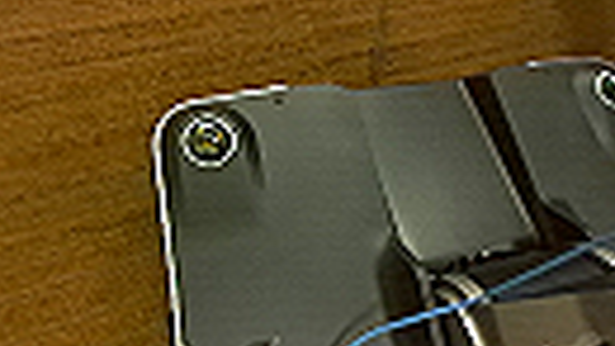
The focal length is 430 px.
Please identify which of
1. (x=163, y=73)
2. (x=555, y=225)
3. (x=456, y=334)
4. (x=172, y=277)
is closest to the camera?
(x=456, y=334)

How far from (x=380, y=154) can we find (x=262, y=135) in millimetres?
146

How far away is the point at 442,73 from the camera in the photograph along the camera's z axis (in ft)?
1.956

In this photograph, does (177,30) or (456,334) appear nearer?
(456,334)

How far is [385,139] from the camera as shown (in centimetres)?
52.9

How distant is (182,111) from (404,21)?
426 mm

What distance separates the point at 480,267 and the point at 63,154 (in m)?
0.483

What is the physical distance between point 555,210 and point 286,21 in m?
0.514

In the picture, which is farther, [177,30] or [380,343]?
[177,30]

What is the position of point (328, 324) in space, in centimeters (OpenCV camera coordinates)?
(2.1, 14.4, 40.7)

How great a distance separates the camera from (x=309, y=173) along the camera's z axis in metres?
0.461

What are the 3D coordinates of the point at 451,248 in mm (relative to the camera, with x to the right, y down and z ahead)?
(162, 85, 469)

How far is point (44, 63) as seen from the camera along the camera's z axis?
643mm

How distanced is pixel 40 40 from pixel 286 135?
452mm

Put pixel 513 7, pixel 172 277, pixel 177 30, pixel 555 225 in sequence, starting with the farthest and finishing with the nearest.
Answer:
1. pixel 513 7
2. pixel 177 30
3. pixel 555 225
4. pixel 172 277

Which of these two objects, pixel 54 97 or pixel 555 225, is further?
pixel 54 97

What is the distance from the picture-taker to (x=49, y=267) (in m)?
0.499

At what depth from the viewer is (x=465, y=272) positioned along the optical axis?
15.58 inches

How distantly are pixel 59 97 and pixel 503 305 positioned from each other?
58.2cm

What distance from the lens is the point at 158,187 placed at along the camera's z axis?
44.8cm

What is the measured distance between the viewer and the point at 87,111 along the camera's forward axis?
549 millimetres

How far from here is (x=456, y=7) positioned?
736 mm

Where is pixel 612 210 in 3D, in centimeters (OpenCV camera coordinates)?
(38.4, 4.8, 51.2)
